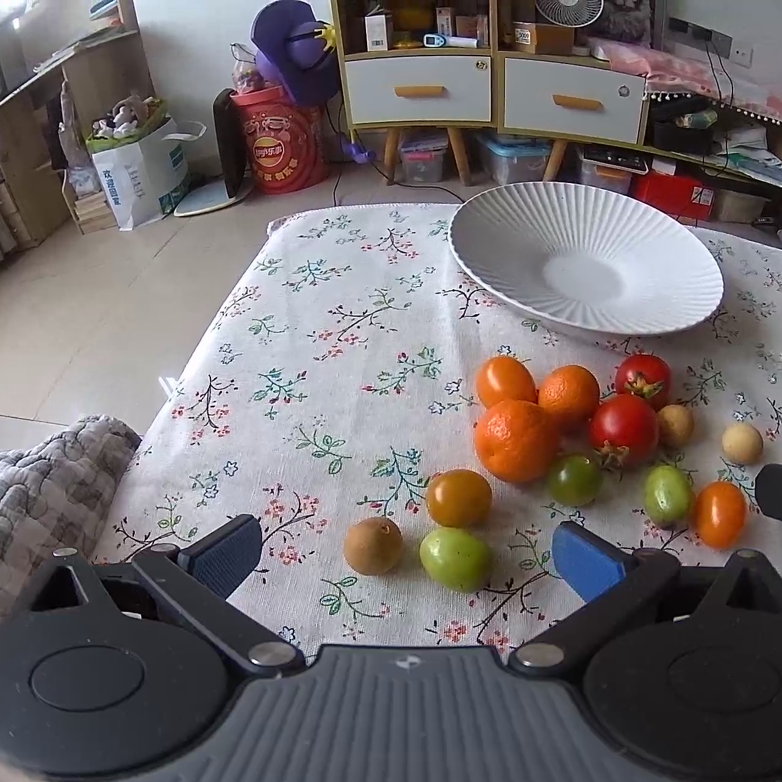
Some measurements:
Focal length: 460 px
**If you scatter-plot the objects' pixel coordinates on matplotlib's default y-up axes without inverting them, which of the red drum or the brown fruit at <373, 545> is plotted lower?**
the red drum

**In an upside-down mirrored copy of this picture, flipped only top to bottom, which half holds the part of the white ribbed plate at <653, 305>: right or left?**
right

